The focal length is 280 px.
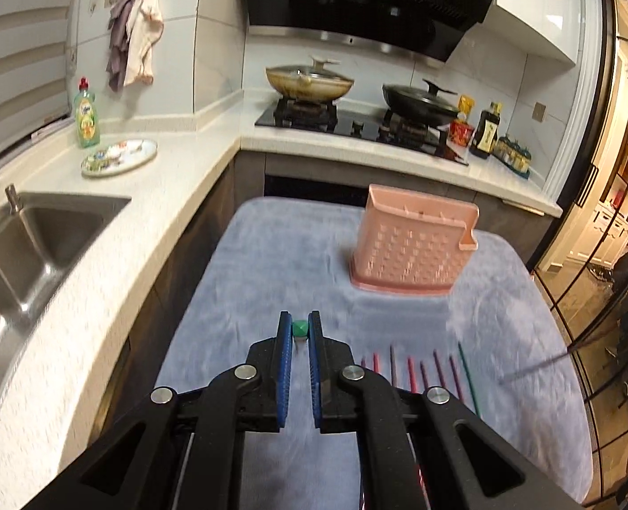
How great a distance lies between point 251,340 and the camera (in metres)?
0.328

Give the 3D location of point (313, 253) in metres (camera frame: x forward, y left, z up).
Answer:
(0.468, 0.001, 0.002)

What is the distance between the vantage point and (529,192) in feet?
2.742

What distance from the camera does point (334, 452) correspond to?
0.235 meters

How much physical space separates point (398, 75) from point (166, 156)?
1084 millimetres

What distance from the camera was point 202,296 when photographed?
0.367 meters

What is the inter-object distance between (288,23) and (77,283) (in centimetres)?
117.5

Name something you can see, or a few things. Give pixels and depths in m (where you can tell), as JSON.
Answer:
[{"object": "blue-grey mat", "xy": [281, 261], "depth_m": 0.443}, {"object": "green chopstick", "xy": [299, 329]}]

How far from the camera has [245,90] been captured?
1.100 m

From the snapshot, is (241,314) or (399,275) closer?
(241,314)

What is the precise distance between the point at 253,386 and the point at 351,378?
28mm

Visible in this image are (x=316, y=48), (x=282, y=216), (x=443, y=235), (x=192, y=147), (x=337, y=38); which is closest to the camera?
(x=443, y=235)

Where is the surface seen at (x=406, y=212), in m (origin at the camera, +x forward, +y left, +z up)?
(0.329, -0.116, 0.053)

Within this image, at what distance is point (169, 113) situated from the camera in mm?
641

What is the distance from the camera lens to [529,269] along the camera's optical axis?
107.5 centimetres

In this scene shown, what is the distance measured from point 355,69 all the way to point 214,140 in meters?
0.809

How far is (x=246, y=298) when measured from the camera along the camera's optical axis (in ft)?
1.240

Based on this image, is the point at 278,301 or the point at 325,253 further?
the point at 325,253
